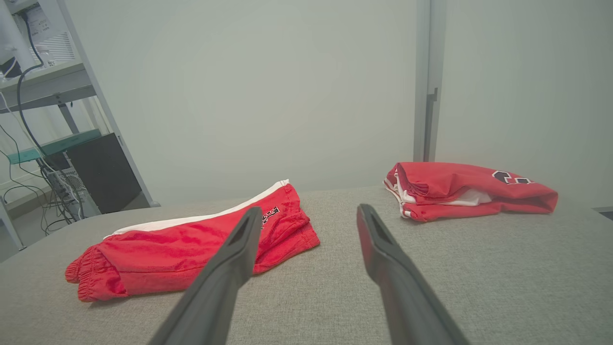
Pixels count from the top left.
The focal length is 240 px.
Q1. Is the point at [334, 270] or the point at [330, 179] the nearer one?
A1. point at [334, 270]

Q2. how far the point at [330, 179] from the point at [511, 47]
In cm, please. Number only.
A2. 58.9

Q3. At what distance from the camera does the point at [67, 65] appear (cm)? Number only.
A3. 71.2

Q4. Does the point at [79, 134] lie beyond 200 cm of the camera? Yes or no?
A4. no

Q5. Measure the straight-line distance from the point at [67, 65] to the point at [415, 36]. In cm, please. Number only.
A5. 104.2

Q6. I want to know how far the point at [511, 47] is from the camera. In cm, please. Number only.
A6. 57.0

Q7. Find the distance between the point at [415, 36] and the camera. In cm, please. Number only.
A7. 59.0

Q8. In this image, is the point at [104, 208] over 68 cm away from the camera? Yes or no?
A8. yes

